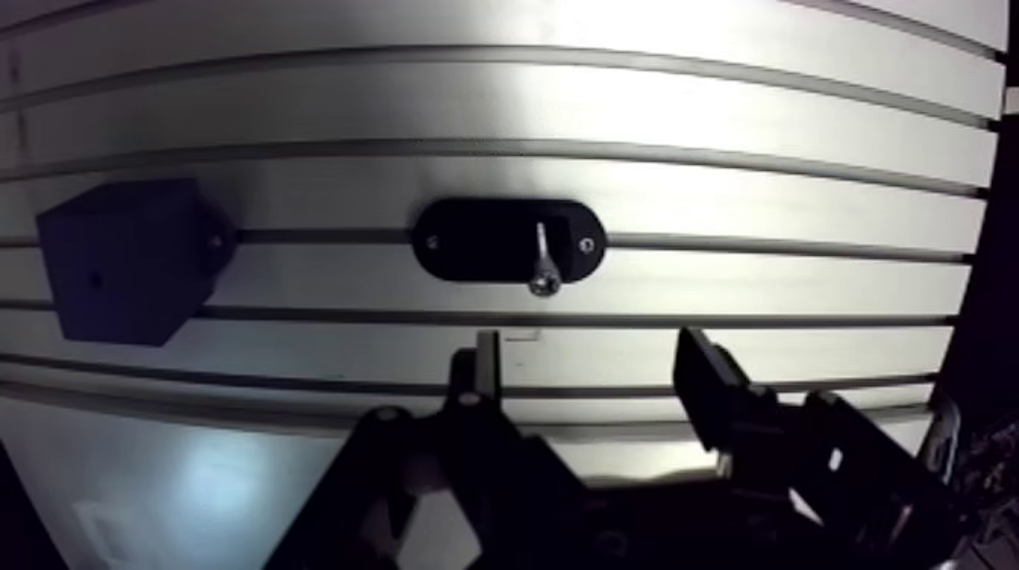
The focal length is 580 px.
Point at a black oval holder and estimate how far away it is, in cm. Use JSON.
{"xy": [469, 240], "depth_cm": 30.8}
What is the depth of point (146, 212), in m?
0.25
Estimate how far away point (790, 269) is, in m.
0.32
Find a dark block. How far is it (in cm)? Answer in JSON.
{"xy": [128, 258], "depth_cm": 25.0}
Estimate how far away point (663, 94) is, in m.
0.29
